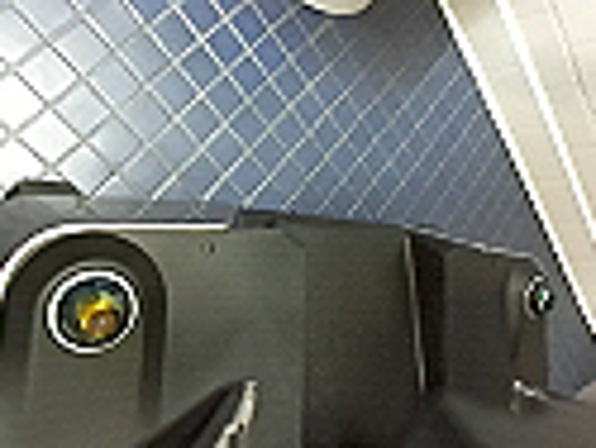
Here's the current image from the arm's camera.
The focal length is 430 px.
The point at column 379, row 92 lies at roughly 77.3 cm from the camera.
The point at column 479, row 164 lies at roughly 94.2 cm from the camera.
The point at column 531, row 207 sits 106.9 cm from the camera.
